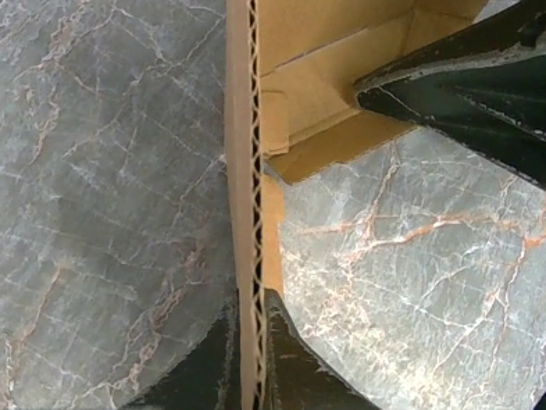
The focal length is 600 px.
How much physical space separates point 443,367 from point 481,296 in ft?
0.10

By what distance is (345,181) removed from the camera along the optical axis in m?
0.23

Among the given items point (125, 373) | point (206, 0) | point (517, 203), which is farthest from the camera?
point (517, 203)

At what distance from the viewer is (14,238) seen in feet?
0.65

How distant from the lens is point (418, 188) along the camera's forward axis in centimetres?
23.6

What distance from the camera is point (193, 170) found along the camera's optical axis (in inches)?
8.48

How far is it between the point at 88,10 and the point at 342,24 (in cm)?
9.0

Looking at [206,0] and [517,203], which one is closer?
[206,0]

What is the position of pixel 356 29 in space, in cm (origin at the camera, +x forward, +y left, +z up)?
(22.5, -3.1, 6.4)

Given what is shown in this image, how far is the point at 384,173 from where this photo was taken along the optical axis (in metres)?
0.23

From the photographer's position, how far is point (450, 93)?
18.3 cm

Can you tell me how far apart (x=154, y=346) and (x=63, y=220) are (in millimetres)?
53

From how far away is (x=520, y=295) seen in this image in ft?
0.79

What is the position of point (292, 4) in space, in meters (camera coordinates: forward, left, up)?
(0.192, -0.006, 0.063)

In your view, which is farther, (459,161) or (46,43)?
(459,161)

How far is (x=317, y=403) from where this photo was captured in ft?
0.26

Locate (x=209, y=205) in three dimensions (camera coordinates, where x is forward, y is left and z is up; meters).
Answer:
(0.215, 0.023, 0.000)

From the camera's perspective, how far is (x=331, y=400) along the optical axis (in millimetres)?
80

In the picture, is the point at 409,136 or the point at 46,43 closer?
the point at 46,43

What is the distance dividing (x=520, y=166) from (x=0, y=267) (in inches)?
6.69

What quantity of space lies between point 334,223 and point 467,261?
0.06 metres

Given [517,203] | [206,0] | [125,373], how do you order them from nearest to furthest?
[125,373] → [206,0] → [517,203]

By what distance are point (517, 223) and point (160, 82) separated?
15.2 cm
